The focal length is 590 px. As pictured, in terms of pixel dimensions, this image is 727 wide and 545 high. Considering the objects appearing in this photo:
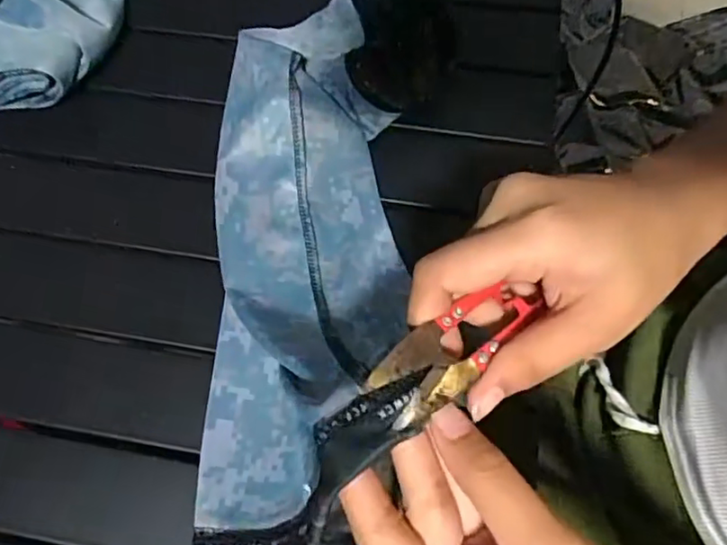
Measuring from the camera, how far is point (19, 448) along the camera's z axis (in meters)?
0.321

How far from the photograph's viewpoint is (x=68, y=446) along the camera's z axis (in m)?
0.322

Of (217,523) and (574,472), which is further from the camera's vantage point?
(574,472)

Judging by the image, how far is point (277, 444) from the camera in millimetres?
315

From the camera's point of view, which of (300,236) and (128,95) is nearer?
(300,236)

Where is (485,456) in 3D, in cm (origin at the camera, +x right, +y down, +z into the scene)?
(4.0, 6.1, 19.8)

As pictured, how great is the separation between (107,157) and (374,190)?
18.7cm

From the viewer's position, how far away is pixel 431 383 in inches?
8.26

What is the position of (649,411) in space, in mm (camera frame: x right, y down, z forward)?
(172, 85, 373)

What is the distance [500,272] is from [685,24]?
998 millimetres

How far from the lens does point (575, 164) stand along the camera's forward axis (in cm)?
76.0

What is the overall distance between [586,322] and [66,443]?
0.279 meters

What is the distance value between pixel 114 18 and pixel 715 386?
17.30 inches

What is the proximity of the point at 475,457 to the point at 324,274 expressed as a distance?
0.544 feet

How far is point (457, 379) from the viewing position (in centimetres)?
21.3

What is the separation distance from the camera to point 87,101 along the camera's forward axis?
0.415m

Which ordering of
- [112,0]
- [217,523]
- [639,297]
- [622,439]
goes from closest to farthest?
[639,297] → [217,523] → [622,439] → [112,0]

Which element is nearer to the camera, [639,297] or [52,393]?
[639,297]

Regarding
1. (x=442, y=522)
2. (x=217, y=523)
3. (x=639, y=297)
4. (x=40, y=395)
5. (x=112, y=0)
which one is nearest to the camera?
(x=442, y=522)

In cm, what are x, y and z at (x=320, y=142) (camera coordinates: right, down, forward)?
(-2.8, -8.1, 37.3)

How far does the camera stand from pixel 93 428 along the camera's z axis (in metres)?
0.328

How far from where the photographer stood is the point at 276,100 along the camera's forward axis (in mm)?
357

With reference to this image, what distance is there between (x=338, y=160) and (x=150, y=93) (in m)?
0.153
